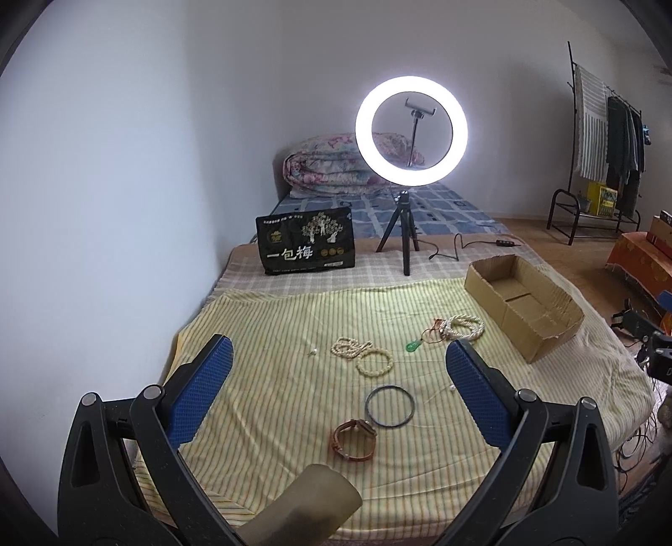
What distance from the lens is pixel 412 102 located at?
47.4cm

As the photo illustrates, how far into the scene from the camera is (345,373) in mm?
374

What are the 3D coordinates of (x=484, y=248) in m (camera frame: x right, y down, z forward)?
(0.454, -0.051, 0.703)

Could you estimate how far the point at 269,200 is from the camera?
3.862 ft

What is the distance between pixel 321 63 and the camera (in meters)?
1.351

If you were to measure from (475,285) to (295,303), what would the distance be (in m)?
0.381

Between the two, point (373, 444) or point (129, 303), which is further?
point (129, 303)

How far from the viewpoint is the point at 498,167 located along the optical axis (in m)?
1.670

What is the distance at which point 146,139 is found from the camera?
32.7cm

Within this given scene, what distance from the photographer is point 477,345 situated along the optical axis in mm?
393

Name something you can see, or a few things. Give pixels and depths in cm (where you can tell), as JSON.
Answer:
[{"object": "bead string", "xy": [349, 347]}, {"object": "black snack bag", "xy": [306, 246], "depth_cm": 62.7}, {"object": "folded quilt", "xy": [331, 167], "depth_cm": 125.8}, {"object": "tripod", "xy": [409, 130]}, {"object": "yellow striped cloth", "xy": [273, 336], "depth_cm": 44.5}, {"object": "dark bangle", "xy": [389, 406]}]

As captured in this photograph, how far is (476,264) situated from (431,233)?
1.175ft

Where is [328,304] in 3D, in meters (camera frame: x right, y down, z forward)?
(-0.018, 0.080, 0.526)

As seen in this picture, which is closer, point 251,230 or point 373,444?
point 373,444

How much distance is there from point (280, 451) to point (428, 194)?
1.390 m

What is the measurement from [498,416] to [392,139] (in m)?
1.353

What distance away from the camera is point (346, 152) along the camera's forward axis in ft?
3.940

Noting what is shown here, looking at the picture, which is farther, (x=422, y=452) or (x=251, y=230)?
(x=251, y=230)
